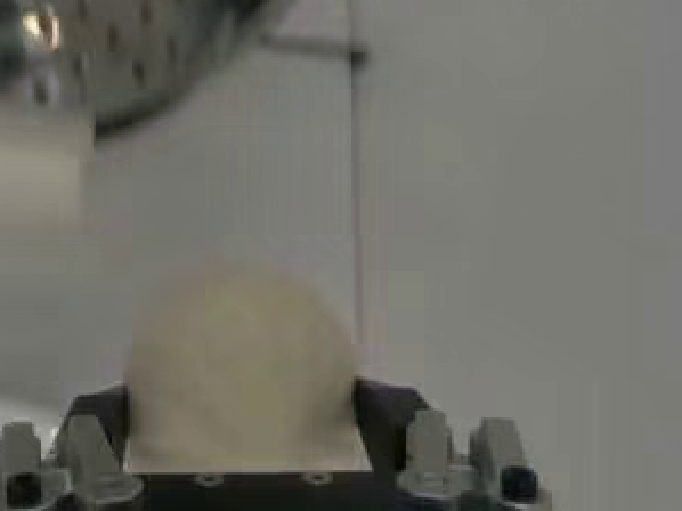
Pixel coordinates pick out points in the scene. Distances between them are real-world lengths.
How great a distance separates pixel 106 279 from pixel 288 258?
0.487 ft

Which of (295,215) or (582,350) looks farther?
(295,215)

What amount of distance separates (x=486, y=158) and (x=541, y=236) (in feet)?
0.23

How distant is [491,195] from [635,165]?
0.331ft

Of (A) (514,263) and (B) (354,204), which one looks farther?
(B) (354,204)

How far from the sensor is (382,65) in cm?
62.1

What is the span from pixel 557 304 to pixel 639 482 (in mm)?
104

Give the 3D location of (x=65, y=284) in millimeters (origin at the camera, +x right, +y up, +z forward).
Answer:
(-186, -20, 489)

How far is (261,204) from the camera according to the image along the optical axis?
1.908 feet

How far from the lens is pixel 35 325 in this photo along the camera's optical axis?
0.48 meters

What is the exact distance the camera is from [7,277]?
0.47 metres

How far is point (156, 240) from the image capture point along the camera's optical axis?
1.740 ft

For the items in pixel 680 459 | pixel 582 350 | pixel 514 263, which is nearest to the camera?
pixel 680 459

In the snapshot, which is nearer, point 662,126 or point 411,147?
point 662,126

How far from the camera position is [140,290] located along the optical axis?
52.1 cm

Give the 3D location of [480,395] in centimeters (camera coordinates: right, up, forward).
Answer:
(8.8, -9.1, 51.8)

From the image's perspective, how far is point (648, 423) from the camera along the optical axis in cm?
42.3

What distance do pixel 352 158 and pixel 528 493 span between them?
1.599ft

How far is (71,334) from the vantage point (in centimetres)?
49.0

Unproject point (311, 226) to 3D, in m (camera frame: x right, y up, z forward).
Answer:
(-0.025, 0.023, 0.606)

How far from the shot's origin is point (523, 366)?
490 millimetres

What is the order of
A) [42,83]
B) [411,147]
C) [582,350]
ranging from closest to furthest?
[42,83], [582,350], [411,147]

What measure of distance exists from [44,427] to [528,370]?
0.985ft
